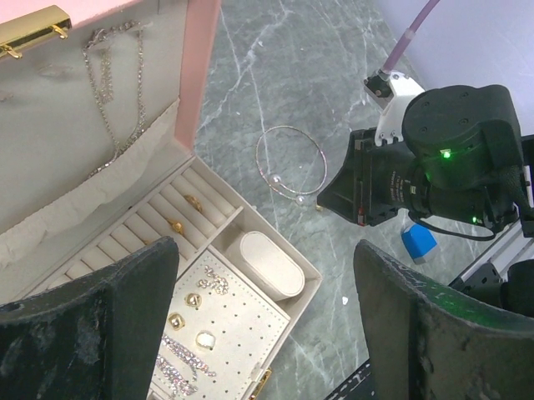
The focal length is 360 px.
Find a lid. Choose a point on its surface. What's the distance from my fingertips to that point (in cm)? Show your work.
Where the fingertips would meet: at (264, 244), depth ≈ 14.9 cm
Lid: at (271, 262), depth ≈ 31.9 cm
Forward = object depth − fingertip depth = 31.9 − 14.9 = 17.0 cm
Right of the fingertips ≈ -0.1 cm
Down from the fingertips ≈ 3.6 cm
Distance = √(forward² + right² + down²) = √(17.0² + (-0.1)² + 3.6²) = 17.4 cm
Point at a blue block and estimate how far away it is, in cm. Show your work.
Pixel: (419, 241)
Edges: (409, 227), (427, 255)
Apparent span = √((427 − 409)² + (255 − 227)²) = 33 px
Real span ≈ 4.7 cm
Distance from the camera = focal length × real span / apparent span = 360 × 4.7 / 33 = 51.3 cm
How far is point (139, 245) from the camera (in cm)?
28.9
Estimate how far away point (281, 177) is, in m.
0.465
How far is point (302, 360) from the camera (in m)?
0.391
